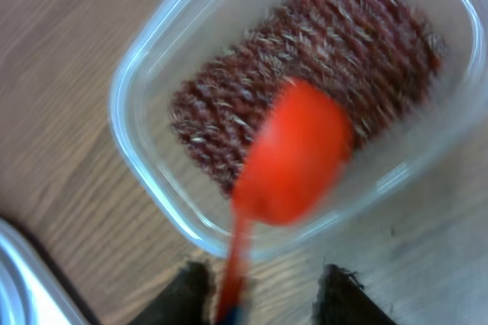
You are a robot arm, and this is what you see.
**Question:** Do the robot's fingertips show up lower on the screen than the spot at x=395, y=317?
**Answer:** no

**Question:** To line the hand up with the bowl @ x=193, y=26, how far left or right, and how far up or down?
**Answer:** left 5.3 cm and up 7.3 cm

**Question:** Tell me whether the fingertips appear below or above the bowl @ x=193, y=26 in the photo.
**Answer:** below

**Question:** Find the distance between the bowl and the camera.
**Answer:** 20.6 cm

